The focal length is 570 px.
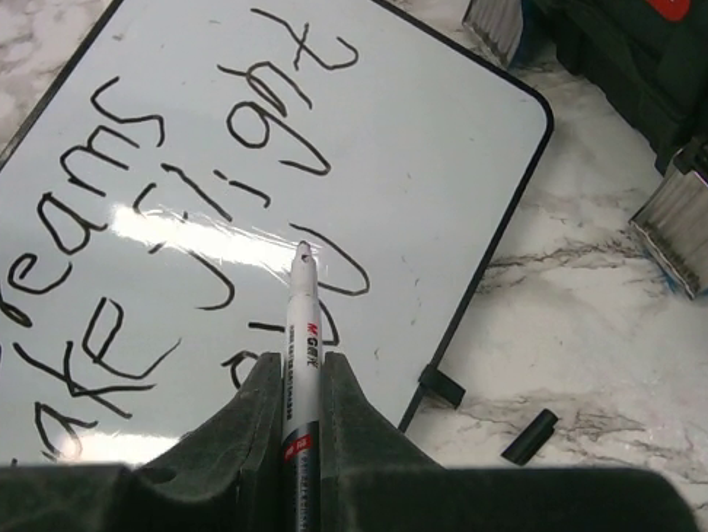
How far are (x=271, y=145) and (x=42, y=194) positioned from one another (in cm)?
14.2

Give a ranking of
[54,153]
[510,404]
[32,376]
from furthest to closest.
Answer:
[510,404], [54,153], [32,376]

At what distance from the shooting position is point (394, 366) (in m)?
0.36

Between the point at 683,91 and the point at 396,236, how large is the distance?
17.3cm

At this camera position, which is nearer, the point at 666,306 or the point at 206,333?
the point at 206,333

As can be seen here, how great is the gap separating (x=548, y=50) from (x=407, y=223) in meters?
0.21

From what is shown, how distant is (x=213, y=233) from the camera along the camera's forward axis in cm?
34.9

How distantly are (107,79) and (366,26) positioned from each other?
6.88 inches

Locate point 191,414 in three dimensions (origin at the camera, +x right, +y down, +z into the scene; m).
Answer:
(-0.094, 0.086, 0.323)

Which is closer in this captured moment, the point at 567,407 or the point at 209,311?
the point at 209,311

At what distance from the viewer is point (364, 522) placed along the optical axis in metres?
0.04

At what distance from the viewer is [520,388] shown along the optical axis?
1.238ft

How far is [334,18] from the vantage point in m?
0.40

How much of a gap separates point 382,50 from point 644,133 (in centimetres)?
19.4

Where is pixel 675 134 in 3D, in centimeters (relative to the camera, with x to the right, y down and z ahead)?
(17.3, -7.0, 31.6)

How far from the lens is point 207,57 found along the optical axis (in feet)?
1.22

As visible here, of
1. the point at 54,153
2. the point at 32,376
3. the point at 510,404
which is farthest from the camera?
the point at 510,404

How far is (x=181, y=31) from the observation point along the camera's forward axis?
0.37 metres

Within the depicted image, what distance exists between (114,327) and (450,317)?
0.677 ft

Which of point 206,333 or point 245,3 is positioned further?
point 245,3

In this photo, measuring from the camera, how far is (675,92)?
11.99 inches

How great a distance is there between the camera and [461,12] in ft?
1.67

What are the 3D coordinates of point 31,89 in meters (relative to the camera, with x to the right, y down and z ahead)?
(-0.353, -0.193, 0.616)
